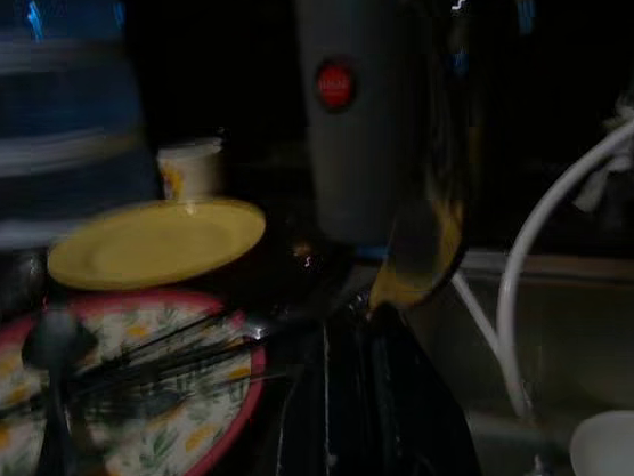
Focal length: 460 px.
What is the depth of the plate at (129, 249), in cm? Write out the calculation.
True size ~ 21.9 cm
Edges: (48, 264), (265, 224)
Apparent size = sqrt((265 - 48)**2 + (264 - 224)**2) = 221 px
Depth = focal length * true size / apparent size = 460 * 21.9 / 221 = 45.6 cm
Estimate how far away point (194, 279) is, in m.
0.405
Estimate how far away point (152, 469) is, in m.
0.218
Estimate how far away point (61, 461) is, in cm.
22.4
